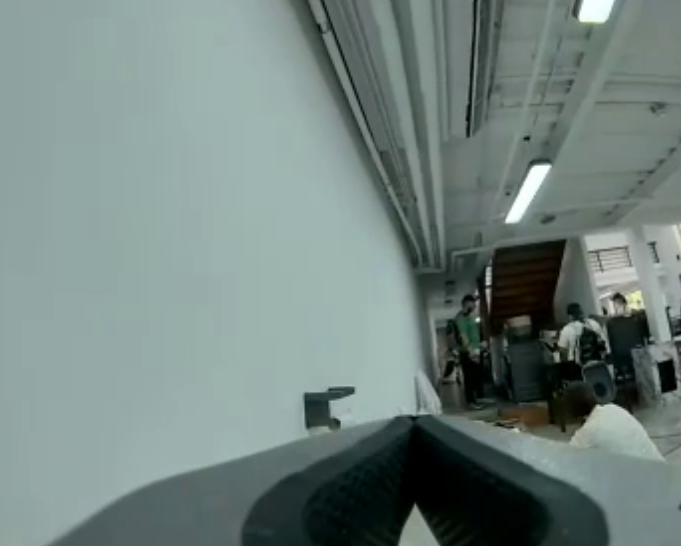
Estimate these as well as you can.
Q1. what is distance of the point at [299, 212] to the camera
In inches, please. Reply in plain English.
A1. The estimated depth of the point at [299, 212] from the camera is 38.4 in.

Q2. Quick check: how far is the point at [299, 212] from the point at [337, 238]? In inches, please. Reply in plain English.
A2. A string stretched from the point at [299, 212] to the point at [337, 238] would measure 14.1 in.

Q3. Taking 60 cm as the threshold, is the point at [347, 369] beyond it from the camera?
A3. Yes.

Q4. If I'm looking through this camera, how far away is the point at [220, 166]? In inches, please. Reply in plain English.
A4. Relative to the camera, the point at [220, 166] sits at a depth of 24.3 in.

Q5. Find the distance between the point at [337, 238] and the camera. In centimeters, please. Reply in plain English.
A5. The point at [337, 238] has a depth from the camera of 130.9 cm.

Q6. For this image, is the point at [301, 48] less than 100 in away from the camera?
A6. Yes.

